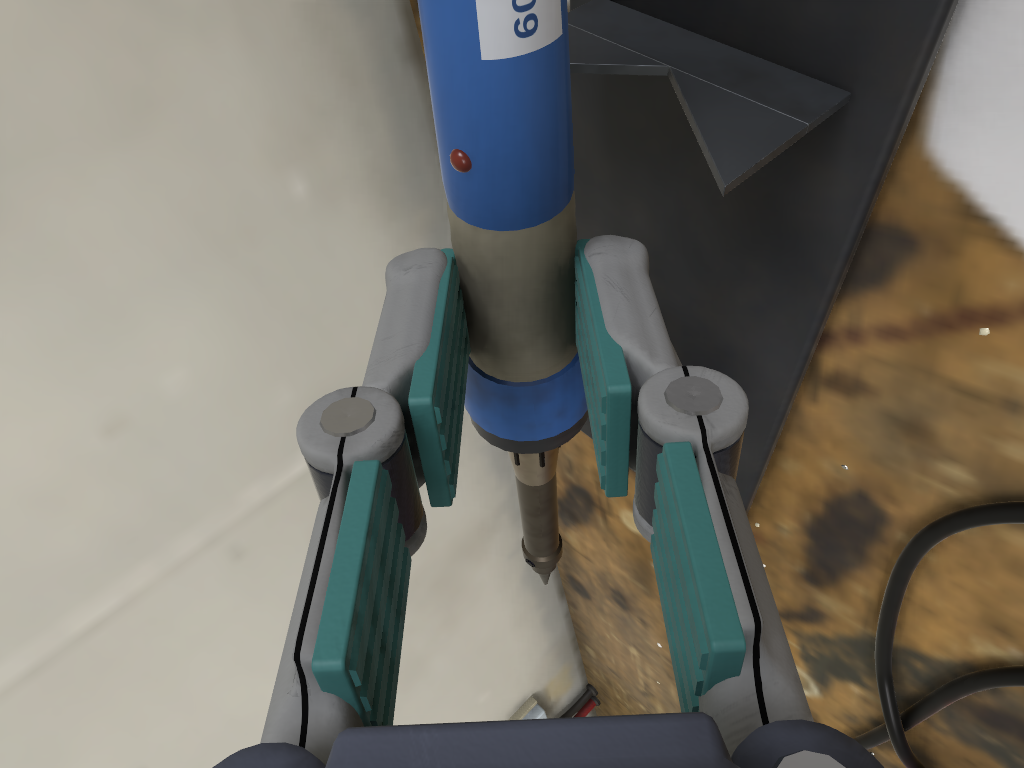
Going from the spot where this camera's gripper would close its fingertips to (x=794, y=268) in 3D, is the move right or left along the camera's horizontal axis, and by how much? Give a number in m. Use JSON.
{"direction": "right", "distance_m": 0.061}

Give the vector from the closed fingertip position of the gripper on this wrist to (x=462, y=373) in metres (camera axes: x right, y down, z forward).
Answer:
(-0.011, 0.006, 0.005)

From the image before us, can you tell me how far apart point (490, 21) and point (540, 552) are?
16.9cm

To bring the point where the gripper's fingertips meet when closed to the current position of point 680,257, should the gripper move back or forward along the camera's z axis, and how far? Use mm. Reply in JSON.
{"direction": "forward", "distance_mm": 53}

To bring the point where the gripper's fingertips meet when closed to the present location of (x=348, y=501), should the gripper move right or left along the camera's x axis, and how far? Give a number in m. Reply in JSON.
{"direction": "left", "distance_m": 0.022}

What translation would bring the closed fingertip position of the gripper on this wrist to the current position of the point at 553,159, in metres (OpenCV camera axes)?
(0.005, -0.027, -0.020)

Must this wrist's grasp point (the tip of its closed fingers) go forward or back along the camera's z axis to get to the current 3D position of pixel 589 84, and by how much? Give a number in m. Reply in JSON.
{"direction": "forward", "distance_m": 0.042}

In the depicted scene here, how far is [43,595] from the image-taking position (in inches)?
8.49

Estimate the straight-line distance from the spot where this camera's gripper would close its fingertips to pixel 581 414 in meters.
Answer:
0.037

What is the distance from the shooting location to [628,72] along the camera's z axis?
0.143m

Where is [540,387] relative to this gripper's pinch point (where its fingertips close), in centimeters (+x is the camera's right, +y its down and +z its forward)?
(0.4, 0.9, 1.8)

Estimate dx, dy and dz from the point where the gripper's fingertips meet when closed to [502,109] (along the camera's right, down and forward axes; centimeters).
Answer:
(-0.3, -3.2, -3.0)

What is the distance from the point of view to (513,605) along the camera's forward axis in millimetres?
394

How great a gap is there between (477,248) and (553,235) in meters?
0.013

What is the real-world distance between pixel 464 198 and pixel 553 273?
2.2 centimetres

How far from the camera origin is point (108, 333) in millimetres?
199

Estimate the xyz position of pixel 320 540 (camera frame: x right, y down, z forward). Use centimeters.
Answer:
(-2.3, 1.9, 8.9)

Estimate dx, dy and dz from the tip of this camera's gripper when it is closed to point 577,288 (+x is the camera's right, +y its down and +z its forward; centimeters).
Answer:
(1.1, -1.0, 0.4)

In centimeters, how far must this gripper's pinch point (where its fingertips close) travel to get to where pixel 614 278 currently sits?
2.1

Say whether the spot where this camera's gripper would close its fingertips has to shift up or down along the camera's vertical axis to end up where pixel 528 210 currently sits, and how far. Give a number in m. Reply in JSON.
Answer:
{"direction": "up", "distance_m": 0.020}
